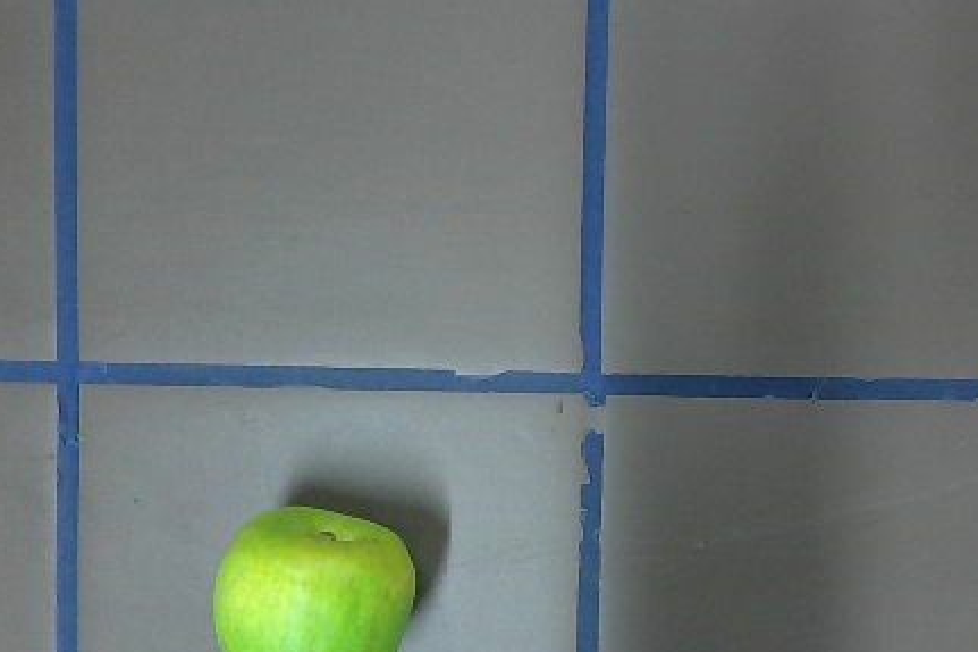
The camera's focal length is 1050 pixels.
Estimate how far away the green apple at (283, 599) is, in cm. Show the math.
True size ≈ 7.7 cm
Edge pixels: (217, 583), (401, 630)
Size in the image = sqrt((401 - 217)^2 + (630 - 583)^2) = 190 px
Distance = focal length * true size / size in the image = 1050 * 7.7 / 190 = 42.6 cm
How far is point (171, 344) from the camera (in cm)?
48.1
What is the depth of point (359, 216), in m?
0.479
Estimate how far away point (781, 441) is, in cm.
48.4
